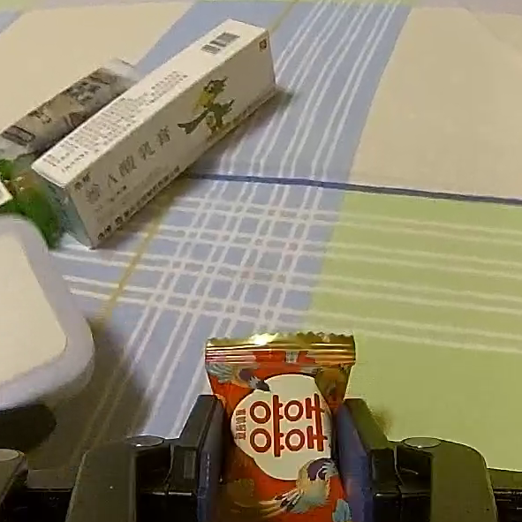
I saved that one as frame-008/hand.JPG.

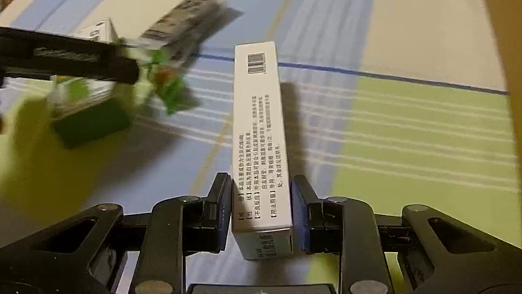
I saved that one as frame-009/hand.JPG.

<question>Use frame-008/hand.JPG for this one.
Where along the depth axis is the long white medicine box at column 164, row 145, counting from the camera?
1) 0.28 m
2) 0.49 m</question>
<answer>1)</answer>
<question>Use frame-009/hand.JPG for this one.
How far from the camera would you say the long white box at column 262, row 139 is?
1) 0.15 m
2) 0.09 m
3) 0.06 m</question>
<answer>1)</answer>
